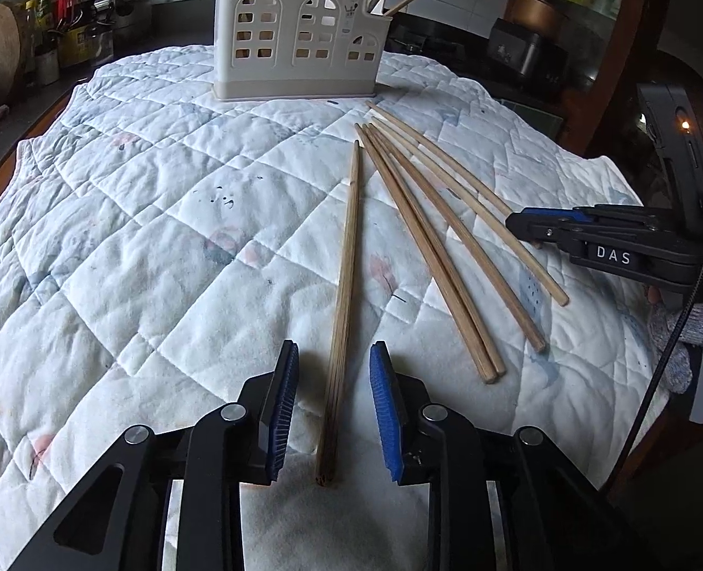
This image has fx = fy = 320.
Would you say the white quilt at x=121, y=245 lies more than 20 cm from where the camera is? No.
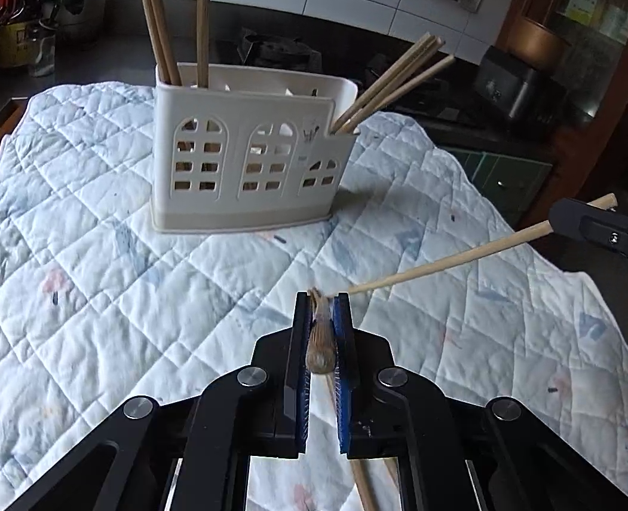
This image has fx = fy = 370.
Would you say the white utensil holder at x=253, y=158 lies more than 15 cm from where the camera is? Yes.
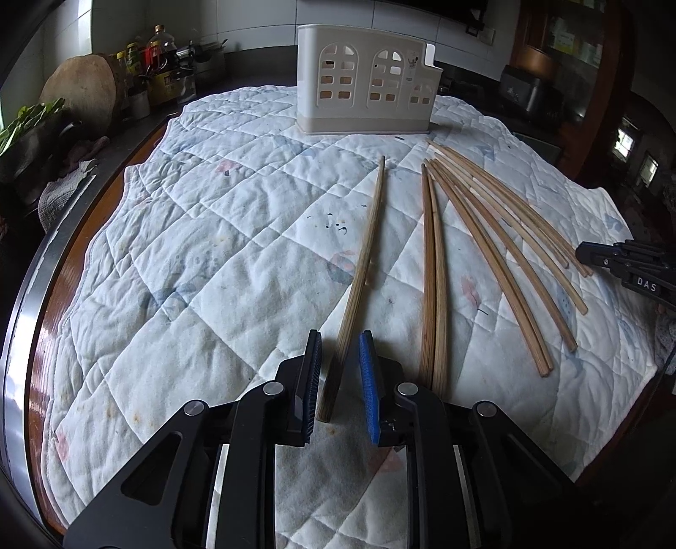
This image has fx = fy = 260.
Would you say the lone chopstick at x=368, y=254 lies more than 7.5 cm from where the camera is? Yes.
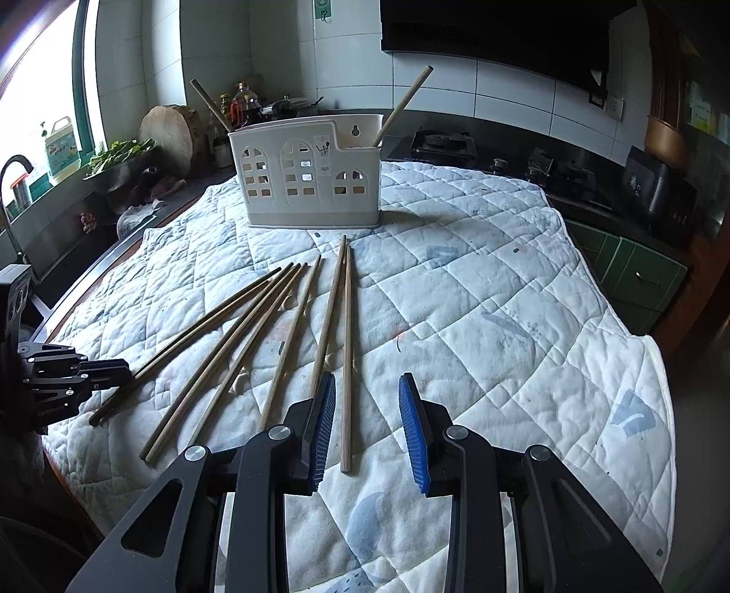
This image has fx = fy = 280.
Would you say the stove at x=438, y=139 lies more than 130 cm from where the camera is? No.
